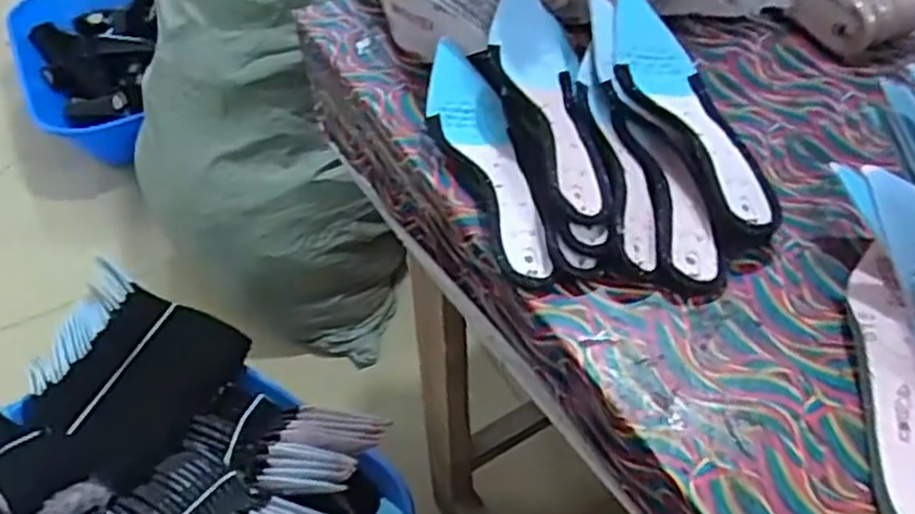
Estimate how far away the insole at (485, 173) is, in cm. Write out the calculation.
Edge pixels: (433, 58), (550, 279)
Physical span ~ 18.8 cm
Span in pixels = sqrt((550 - 433)**2 + (279 - 58)**2) = 250 px
Focal length ~ 760 px
Depth = focal length * physical span / span in pixels = 760 * 18.8 / 250 = 57.2 cm
